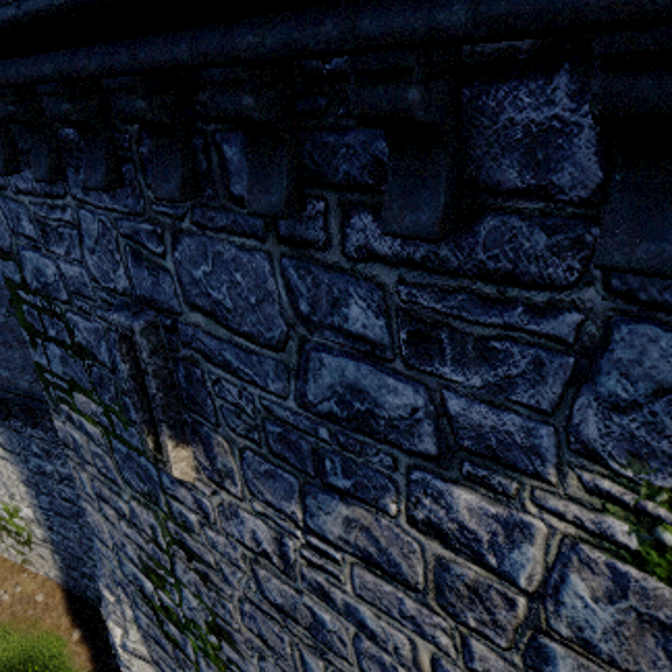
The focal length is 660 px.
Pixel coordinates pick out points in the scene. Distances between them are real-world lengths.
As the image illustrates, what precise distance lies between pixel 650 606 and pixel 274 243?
9.21 feet

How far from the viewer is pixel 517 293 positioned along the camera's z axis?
3.30 metres

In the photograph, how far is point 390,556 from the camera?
15.7ft

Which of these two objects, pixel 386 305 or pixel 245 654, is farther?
pixel 245 654

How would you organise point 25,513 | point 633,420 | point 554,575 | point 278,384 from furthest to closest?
point 25,513 > point 278,384 > point 554,575 > point 633,420

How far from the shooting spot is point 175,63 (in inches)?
141

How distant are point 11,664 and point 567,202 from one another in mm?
18268

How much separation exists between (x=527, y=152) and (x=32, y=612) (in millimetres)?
18933

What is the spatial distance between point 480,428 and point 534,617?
124cm

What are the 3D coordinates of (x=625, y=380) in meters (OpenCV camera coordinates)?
(1.19, 0.21, 3.13)

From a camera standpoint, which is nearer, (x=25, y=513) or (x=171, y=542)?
(x=171, y=542)

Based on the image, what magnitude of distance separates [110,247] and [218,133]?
6.82 ft

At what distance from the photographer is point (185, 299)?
5.28 meters

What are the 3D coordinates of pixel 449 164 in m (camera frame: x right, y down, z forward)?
(0.46, -0.74, 3.15)

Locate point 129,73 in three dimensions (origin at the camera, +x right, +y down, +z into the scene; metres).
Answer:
(-1.25, -1.56, 3.93)

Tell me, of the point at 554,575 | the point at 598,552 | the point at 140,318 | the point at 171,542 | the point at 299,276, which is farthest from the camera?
the point at 171,542

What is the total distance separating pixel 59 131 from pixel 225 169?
2.24m

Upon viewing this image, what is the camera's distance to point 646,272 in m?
2.70

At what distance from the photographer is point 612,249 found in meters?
2.74

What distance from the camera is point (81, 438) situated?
8569mm

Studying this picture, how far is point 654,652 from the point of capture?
3.60 m

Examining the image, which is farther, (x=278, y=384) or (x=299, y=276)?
(x=278, y=384)

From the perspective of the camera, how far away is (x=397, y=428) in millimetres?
4208
